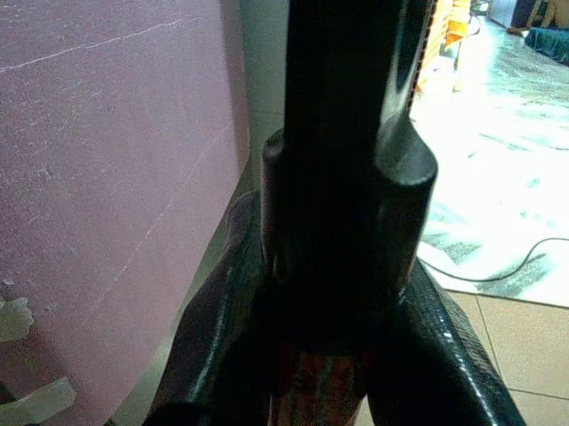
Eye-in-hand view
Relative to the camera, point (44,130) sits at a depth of 23.6 centimetres.
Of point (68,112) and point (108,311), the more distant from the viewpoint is point (108,311).
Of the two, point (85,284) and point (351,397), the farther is point (85,284).
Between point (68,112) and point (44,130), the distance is 2.4 centimetres.
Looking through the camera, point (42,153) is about 23.7 centimetres away.
